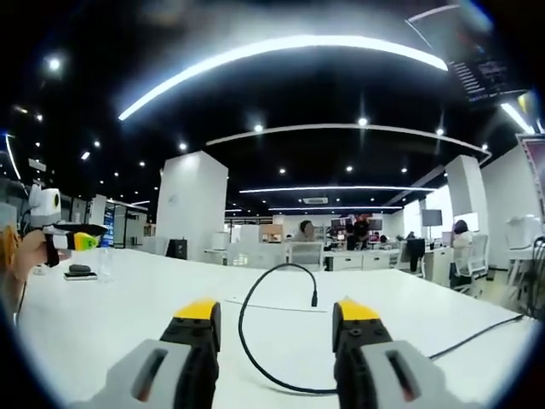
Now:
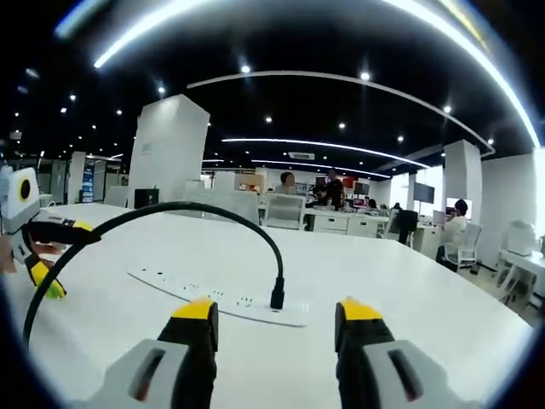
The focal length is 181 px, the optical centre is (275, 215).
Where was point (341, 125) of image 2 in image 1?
[349, 168]
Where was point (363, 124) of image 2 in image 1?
[368, 163]
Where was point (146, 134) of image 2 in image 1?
[171, 187]
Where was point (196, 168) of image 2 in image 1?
[219, 219]
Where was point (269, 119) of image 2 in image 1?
[283, 171]
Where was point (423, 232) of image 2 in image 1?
[433, 255]
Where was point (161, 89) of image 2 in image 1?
[182, 146]
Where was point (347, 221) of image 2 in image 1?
[361, 258]
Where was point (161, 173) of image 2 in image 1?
[187, 224]
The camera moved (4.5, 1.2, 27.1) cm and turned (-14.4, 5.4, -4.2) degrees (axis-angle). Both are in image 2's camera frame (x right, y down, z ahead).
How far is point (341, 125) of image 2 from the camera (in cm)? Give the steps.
Same point in image 1: (349, 168)
Lens distortion: too large to triangulate
Depth by eye ≈ 368.7 cm
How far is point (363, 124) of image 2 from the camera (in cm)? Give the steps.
Same point in image 1: (368, 163)
Lens distortion: too large to triangulate
Depth by eye ≈ 344.8 cm
